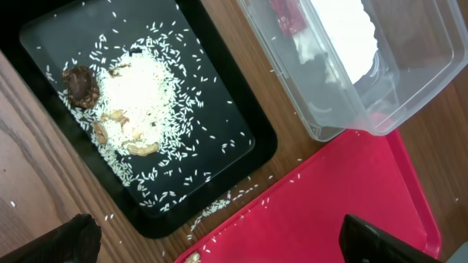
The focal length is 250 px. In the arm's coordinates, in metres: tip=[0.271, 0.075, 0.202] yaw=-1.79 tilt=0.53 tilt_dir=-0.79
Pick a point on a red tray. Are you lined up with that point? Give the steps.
Red tray: at (275, 241)
Spot straight below the gripper: (164, 164)
Offset right in the picture ≈ 0.152 m
Offset up in the picture ≈ -0.112 m
Picture right, in the arm's axes = (cos(yaw), sin(yaw)) = (cos(-1.79), sin(-1.79)) = (-0.217, -0.976)
Picture up, in the arm's axes = (-sin(yaw), cos(yaw)) = (0.976, -0.217)
Move = offset right × picture right + offset up × picture up = 0.152 × (-0.217, -0.976) + (-0.112) × (0.976, -0.217) = (-0.142, -0.124) m
Target = tip + move = (0.271, 0.075) + (-0.142, -0.124) = (0.129, -0.049) m
Distance to move = √((-0.142)² + (-0.124)²) = 0.189 m
Lined up (within 0.02 m)? 0.189 ≥ 0.02, so no
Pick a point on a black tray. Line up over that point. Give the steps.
Black tray: at (27, 13)
Spot straight below the gripper: (164, 164)
Offset right in the picture ≈ -0.135 m
Offset up in the picture ≈ 0.152 m
Picture right, in the arm's axes = (cos(yaw), sin(yaw)) = (cos(-1.79), sin(-1.79)) = (-0.217, -0.976)
Picture up, in the arm's axes = (-sin(yaw), cos(yaw)) = (0.976, -0.217)
Move = offset right × picture right + offset up × picture up = -0.135 × (-0.217, -0.976) + 0.152 × (0.976, -0.217) = (0.178, 0.099) m
Target = tip + move = (0.271, 0.075) + (0.178, 0.099) = (0.449, 0.174) m
Distance to move = √(0.178² + 0.099²) = 0.204 m
Already lined up (within 0.02 m)? 0.204 ≥ 0.02, so no
